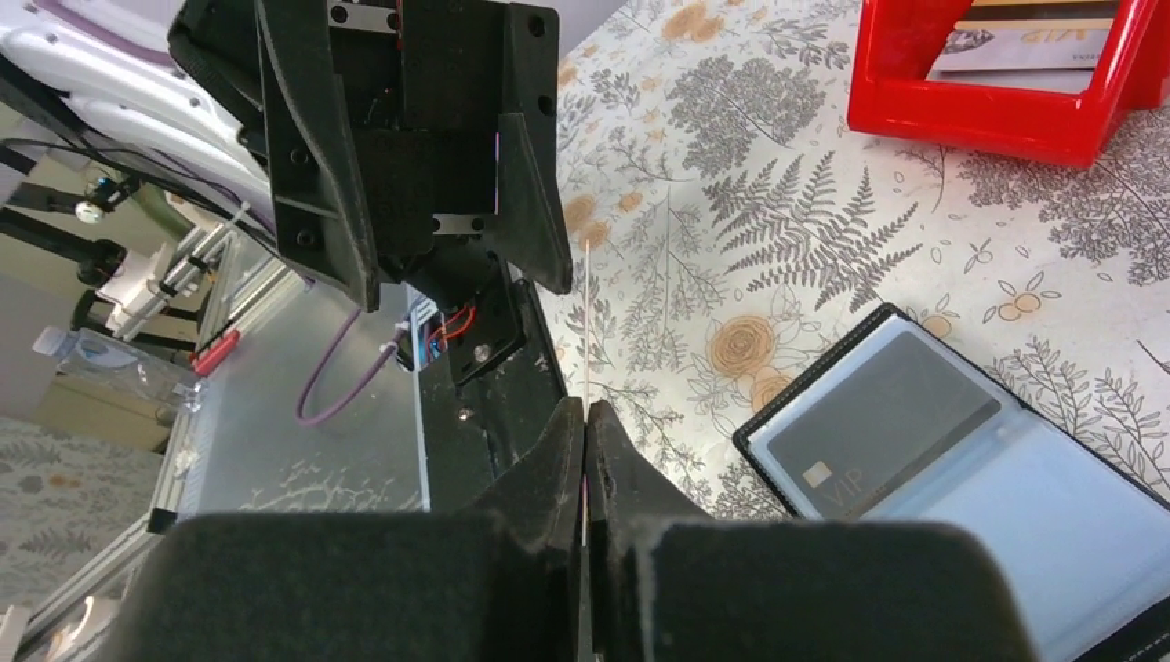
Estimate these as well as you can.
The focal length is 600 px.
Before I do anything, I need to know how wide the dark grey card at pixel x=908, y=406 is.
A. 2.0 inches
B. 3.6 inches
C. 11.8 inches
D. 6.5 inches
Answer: A
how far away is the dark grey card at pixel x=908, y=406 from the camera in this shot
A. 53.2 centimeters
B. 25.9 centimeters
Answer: B
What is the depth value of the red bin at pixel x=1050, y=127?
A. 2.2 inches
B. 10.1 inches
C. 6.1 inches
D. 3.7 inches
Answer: B
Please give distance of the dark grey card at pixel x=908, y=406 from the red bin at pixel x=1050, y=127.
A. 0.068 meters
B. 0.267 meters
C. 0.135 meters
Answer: C
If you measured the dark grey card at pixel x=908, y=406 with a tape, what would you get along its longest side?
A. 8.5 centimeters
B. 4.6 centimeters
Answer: A
